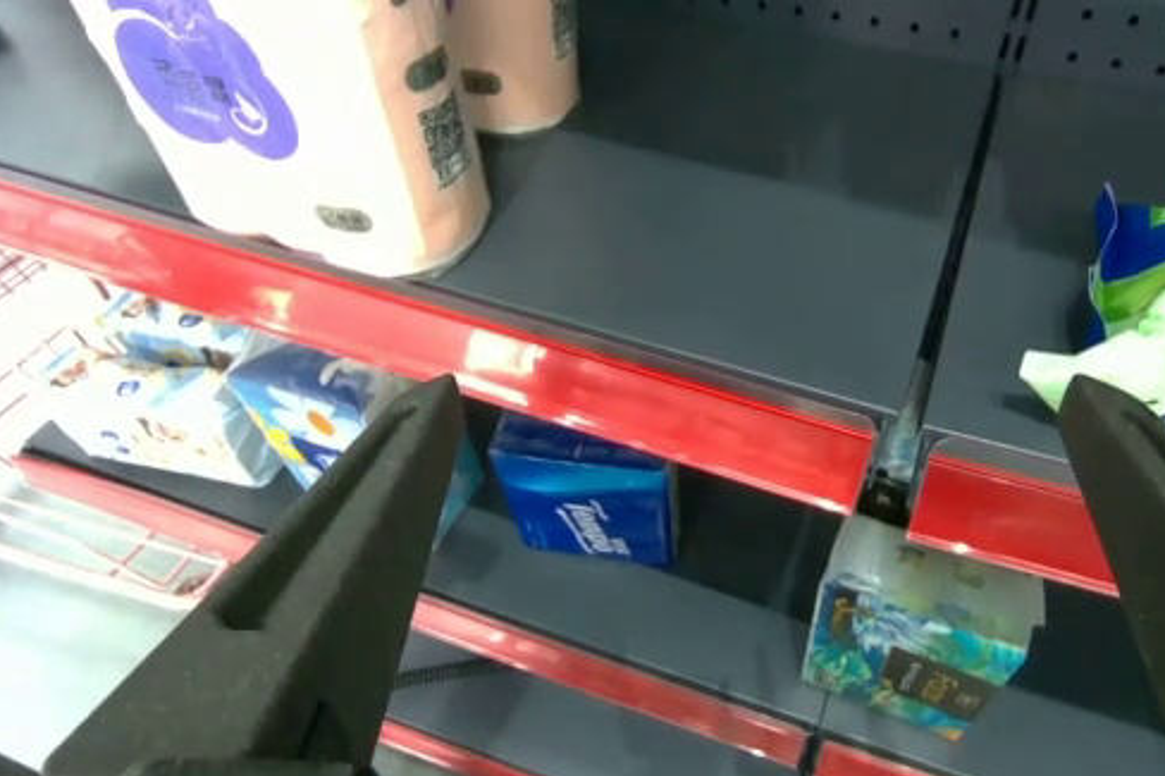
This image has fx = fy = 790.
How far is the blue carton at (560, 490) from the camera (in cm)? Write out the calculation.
Actual size ≈ 15.5 cm
Endpoints: (497, 473), (674, 522)
Apparent size = √((674 − 497)² + (522 − 473)²) = 184 px
Depth = focal length × actual size / apparent size = 790 × 15.5 / 184 = 66.5 cm
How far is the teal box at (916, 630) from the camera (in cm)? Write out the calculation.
Actual size ≈ 13.3 cm
Endpoints: (818, 596), (1019, 667)
Apparent size = √((1019 − 818)² + (667 − 596)²) = 213 px
Depth = focal length × actual size / apparent size = 790 × 13.3 / 213 = 49.3 cm
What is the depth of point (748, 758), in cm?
99.6
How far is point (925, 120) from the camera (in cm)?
45.8
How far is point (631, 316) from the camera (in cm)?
36.0
